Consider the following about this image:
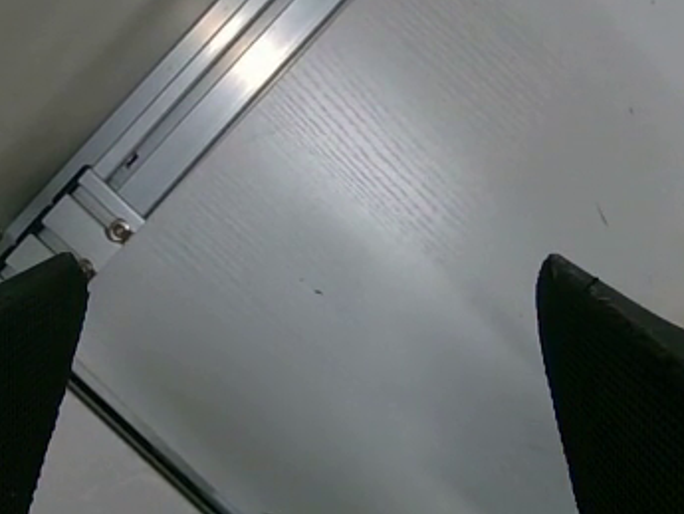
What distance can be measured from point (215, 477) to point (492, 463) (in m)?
0.146

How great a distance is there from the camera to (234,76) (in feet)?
1.373

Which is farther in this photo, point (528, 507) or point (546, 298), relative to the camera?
point (528, 507)

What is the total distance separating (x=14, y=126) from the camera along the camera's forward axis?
356 mm

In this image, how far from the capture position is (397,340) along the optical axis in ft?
1.370

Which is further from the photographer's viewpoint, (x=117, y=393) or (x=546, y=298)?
(x=117, y=393)

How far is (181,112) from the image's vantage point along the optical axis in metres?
0.424

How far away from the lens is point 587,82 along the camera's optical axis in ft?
1.350

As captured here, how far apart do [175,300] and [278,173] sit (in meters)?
0.086

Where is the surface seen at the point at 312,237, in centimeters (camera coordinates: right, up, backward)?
(-1.6, 1.1, -41.4)

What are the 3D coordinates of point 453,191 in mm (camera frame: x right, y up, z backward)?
(59, 35, -414)

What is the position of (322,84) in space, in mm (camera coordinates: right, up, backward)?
(-11, 92, -409)

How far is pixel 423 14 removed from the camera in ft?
1.339

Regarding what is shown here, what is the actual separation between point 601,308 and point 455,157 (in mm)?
306

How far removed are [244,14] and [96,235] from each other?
0.146m

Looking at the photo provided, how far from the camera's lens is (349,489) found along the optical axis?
1.384ft

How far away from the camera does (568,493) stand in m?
0.425

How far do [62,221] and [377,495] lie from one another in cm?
22.6

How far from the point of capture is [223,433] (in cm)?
41.9

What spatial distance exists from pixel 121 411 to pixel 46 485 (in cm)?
5.1
